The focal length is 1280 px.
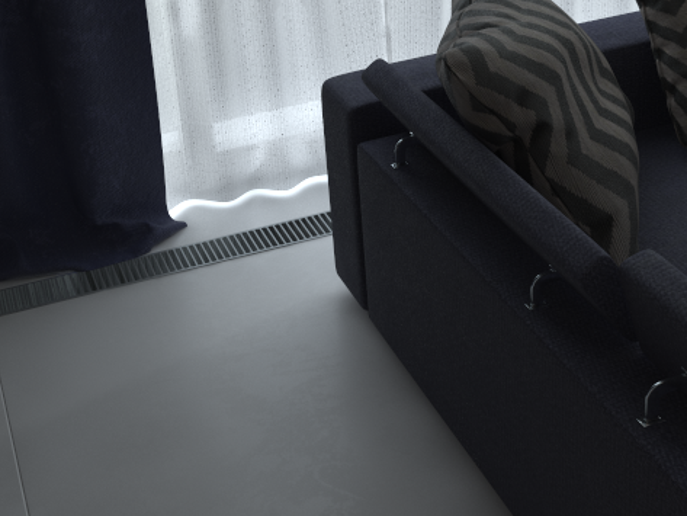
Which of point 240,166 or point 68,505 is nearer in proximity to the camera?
point 68,505

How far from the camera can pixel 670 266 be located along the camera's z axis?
169 centimetres

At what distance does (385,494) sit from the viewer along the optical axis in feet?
7.46

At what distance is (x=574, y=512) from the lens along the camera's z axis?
1912 mm

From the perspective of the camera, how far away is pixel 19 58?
2843mm

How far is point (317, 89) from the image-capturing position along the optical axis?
10.3 feet

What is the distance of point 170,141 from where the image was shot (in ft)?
10.2

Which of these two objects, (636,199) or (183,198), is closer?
(636,199)

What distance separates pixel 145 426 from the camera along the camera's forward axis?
97.5 inches

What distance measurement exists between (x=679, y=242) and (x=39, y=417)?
1247mm

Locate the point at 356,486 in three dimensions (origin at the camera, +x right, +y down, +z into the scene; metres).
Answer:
(0.02, 0.39, 2.30)

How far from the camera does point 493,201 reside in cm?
195

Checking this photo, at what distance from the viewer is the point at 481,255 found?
81.7 inches

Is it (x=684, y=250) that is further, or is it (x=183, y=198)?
(x=183, y=198)

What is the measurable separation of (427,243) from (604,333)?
0.44 m

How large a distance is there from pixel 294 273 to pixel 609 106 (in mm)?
914

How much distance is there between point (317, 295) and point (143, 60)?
2.21 feet

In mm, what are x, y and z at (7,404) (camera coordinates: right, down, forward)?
(-663, 287, 2564)

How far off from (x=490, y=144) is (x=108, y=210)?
48.4 inches

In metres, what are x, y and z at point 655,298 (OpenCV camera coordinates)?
(0.40, 0.05, 1.66)

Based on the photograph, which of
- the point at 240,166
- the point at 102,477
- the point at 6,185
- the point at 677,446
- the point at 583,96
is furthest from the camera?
the point at 240,166

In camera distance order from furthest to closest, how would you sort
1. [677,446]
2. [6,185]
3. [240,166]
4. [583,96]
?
[240,166]
[6,185]
[583,96]
[677,446]

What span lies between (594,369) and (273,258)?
129 centimetres
